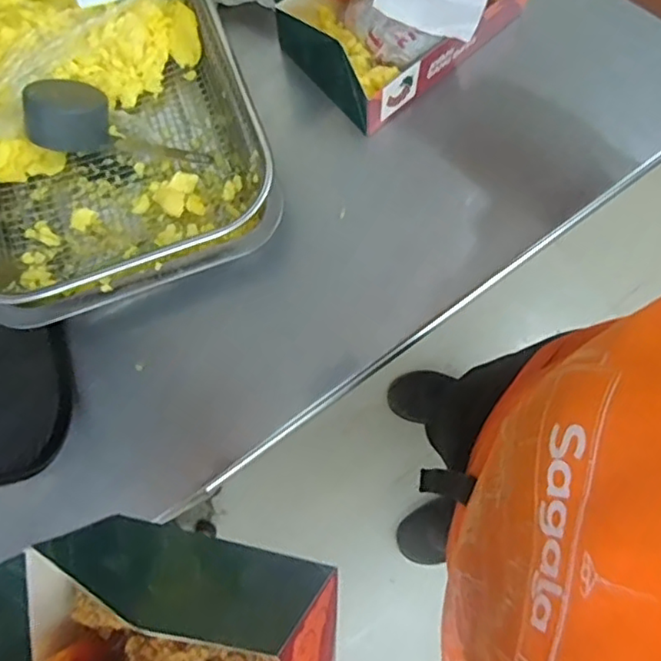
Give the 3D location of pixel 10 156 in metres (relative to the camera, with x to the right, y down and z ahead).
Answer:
(-0.227, -0.125, 0.428)

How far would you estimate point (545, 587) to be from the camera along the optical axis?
0.784ft

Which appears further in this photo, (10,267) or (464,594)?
(10,267)

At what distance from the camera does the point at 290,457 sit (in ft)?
4.25

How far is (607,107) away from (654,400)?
0.35 meters

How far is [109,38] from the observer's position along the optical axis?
17.15 inches

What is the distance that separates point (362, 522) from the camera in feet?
4.22

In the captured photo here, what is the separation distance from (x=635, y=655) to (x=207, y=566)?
157 millimetres

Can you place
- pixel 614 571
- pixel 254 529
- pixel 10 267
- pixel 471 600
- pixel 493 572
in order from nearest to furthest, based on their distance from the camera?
pixel 614 571, pixel 493 572, pixel 471 600, pixel 10 267, pixel 254 529

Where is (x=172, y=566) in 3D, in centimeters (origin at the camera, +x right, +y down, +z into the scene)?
(-6.3, 9.4, 25.5)

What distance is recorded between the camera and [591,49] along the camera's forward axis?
485 mm

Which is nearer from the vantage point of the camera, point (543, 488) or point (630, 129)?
point (543, 488)

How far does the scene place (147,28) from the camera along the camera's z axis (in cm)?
45.2

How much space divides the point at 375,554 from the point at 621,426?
1119 millimetres

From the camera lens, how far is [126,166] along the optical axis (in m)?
0.46

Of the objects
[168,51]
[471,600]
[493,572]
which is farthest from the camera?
[168,51]

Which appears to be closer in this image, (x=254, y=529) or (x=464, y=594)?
(x=464, y=594)

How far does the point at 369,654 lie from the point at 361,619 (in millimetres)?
57

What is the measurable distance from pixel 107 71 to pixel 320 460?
991 millimetres

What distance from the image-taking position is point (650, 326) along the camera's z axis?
9.72 inches

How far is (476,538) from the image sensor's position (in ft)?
1.09

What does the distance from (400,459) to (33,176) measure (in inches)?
41.26

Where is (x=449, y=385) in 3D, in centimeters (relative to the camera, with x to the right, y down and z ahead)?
(25.3, 11.4, 128.4)
